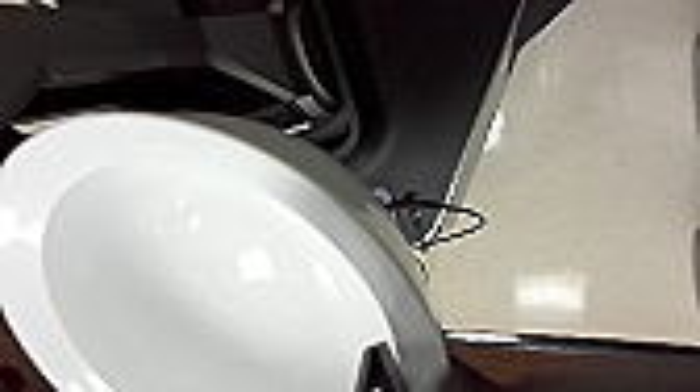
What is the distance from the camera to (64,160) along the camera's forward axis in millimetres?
128

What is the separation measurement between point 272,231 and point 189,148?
0.174 ft

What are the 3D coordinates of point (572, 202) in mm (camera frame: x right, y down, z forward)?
(412, 12, 694)

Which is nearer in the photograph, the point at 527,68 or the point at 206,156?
the point at 206,156

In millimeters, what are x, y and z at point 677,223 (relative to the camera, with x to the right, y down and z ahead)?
(569, 47, 652)

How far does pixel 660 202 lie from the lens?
65.0cm

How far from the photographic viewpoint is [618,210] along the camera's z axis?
674 millimetres

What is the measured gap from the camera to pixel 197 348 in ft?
0.572

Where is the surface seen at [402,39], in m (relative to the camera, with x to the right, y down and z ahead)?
(0.054, -0.159, 0.382)

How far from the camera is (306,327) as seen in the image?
0.160 m

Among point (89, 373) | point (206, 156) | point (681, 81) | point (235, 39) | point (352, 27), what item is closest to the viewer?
point (206, 156)

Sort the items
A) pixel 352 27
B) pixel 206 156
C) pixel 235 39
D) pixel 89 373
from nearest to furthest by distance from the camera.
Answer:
pixel 206 156 < pixel 89 373 < pixel 235 39 < pixel 352 27

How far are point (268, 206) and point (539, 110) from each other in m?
0.643

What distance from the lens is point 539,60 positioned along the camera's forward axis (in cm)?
62.7

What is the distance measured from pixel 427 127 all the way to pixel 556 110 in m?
0.381

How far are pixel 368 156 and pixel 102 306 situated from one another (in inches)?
11.82

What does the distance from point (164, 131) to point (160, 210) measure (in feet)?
0.193

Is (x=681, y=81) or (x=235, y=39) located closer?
(x=235, y=39)

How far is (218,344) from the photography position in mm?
174

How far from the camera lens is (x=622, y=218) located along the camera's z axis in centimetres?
67.7

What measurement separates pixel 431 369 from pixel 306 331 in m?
0.061

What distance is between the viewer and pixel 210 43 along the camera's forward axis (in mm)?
298

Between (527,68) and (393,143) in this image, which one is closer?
(393,143)
